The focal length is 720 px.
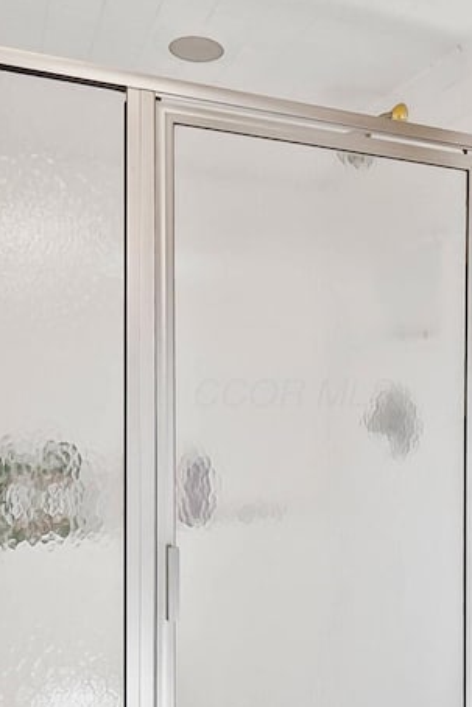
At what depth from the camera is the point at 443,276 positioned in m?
1.55

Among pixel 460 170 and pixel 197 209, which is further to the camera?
pixel 460 170

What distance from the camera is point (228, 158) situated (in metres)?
1.36

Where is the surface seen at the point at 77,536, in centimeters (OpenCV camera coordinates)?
(-27, 31, 122)

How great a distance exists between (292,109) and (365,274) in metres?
0.35

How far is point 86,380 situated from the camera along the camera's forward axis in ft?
4.06

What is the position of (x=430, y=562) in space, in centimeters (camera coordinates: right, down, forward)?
(43, 46, 152)

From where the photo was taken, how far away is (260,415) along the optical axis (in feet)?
4.48

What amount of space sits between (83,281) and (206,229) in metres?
0.25

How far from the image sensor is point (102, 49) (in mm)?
1886

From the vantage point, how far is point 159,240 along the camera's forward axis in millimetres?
1295

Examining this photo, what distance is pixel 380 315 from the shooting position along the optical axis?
148cm

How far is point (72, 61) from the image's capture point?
1231 mm

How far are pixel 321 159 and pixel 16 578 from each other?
0.95 meters

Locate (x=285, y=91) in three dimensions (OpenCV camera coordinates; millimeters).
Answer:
(150, -753, 2114)

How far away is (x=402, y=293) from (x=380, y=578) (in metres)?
0.60

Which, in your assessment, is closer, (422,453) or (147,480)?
(147,480)

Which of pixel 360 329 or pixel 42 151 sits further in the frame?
pixel 360 329

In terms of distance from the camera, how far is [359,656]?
1.43 meters

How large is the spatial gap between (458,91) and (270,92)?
0.58 meters

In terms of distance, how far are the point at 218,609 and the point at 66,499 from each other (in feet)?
1.17
